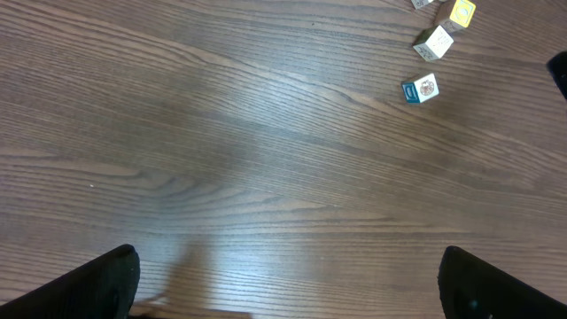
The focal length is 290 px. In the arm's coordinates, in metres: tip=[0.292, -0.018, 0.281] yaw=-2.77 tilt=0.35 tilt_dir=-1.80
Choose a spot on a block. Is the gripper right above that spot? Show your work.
Block: pixel (420, 88)
Going straight down, the gripper lands at: (239, 147)
Gap right in the image ≈ 0.234 m
Gap up in the image ≈ 0.080 m
Image right, in the arm's axes = (cos(yaw), sin(yaw)) = (cos(-2.77), sin(-2.77)) = (-0.932, -0.363)
Image up, in the arm's axes = (-sin(yaw), cos(yaw)) = (0.363, -0.932)
Move = gap right × image right + gap up × image up = 0.234 × (-0.932, -0.363) + 0.080 × (0.363, -0.932) = (-0.189, -0.160) m
Goal = tip + move = (0.292, -0.018) + (-0.189, -0.160) = (0.103, -0.178) m
Length of the move = √((-0.189)² + (-0.160)²) = 0.248 m
Lined up (within 0.02 m)? 0.248 ≥ 0.02, so no
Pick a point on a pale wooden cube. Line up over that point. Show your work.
Pale wooden cube: pixel (454, 19)
Going straight down, the gripper lands at: (239, 147)
Gap right in the image ≈ 0.273 m
Gap up in the image ≈ 0.168 m
Image right, in the arm's axes = (cos(yaw), sin(yaw)) = (cos(-2.77), sin(-2.77)) = (-0.932, -0.363)
Image up, in the arm's axes = (-sin(yaw), cos(yaw)) = (0.363, -0.932)
Move = gap right × image right + gap up × image up = 0.273 × (-0.932, -0.363) + 0.168 × (0.363, -0.932) = (-0.193, -0.256) m
Goal = tip + move = (0.292, -0.018) + (-0.193, -0.256) = (0.099, -0.274) m
Length of the move = √((-0.193)² + (-0.256)²) = 0.321 m
Lined up before moving (within 0.02 m)? 0.321 ≥ 0.02, so no
